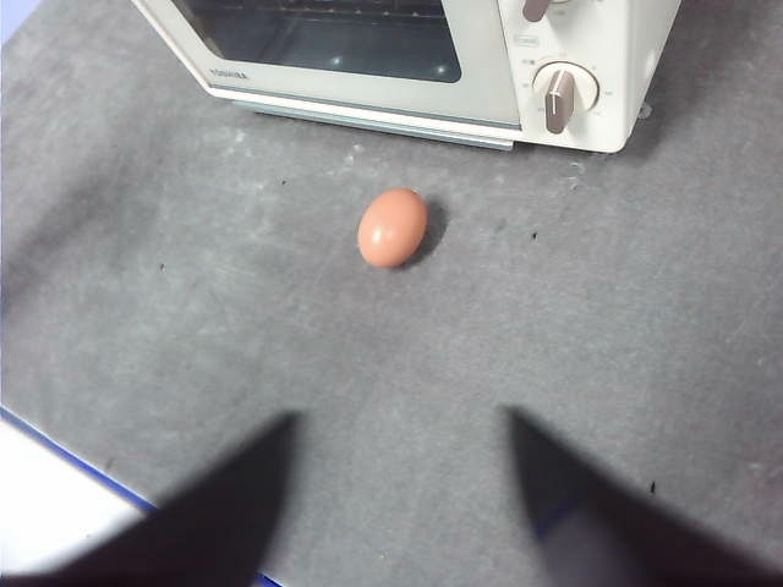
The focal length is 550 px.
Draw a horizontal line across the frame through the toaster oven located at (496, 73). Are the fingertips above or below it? Below
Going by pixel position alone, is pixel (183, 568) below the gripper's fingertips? Yes
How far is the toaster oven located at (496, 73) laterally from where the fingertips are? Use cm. Right by 5.6 centimeters
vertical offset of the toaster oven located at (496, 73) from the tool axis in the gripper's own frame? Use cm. Up by 7.4 centimeters
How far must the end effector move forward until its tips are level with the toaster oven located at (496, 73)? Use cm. 24.8 centimeters
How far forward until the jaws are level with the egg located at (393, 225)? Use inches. 9.8 inches
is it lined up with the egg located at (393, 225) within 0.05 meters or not Yes
